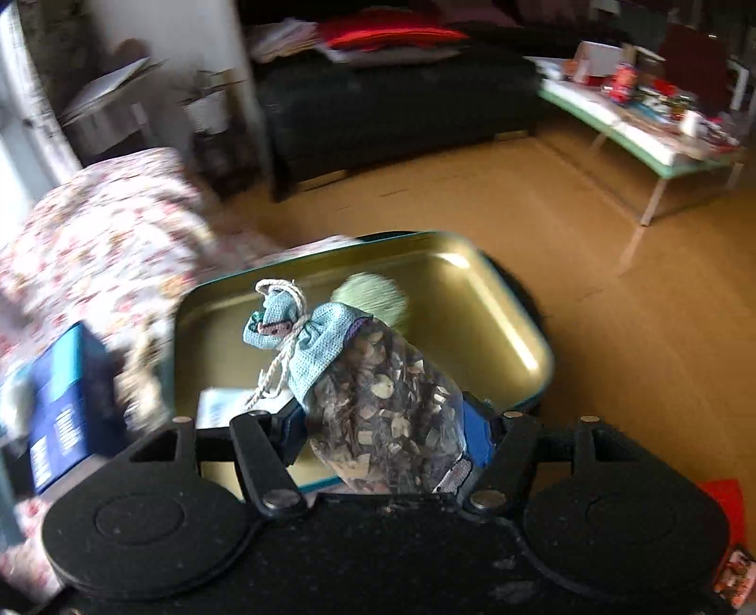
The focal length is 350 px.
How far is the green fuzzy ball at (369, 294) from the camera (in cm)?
29.4
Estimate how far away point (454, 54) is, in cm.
87.0
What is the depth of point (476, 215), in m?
0.960
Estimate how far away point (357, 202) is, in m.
1.032
